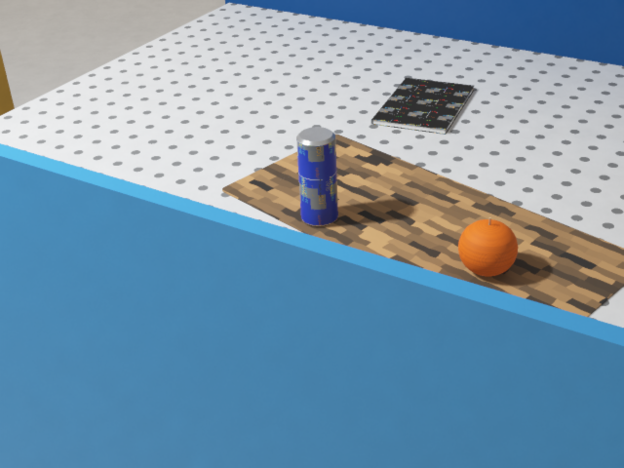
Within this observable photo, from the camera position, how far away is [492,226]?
3.650 ft

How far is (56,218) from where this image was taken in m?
0.91

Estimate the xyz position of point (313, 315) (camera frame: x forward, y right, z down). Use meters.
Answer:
(0.768, 0.001, 0.070)

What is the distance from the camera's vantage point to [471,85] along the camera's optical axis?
1.64 meters

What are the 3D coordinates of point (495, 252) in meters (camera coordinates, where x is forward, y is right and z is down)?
(1.098, 0.226, 0.022)

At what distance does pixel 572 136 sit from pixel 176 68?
792 millimetres

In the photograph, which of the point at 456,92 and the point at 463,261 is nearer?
the point at 463,261

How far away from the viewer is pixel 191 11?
14.961 feet

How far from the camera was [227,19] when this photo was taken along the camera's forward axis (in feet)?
6.67

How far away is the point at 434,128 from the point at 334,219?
328mm

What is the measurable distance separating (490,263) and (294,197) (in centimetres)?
34.9

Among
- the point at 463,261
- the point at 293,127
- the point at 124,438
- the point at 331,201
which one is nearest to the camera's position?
the point at 124,438

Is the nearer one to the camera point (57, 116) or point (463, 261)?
point (463, 261)

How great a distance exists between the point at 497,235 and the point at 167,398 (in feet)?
1.47

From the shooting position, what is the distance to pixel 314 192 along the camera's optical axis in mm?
1225

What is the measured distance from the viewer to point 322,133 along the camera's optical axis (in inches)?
47.56

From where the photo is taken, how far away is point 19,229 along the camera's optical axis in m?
0.95
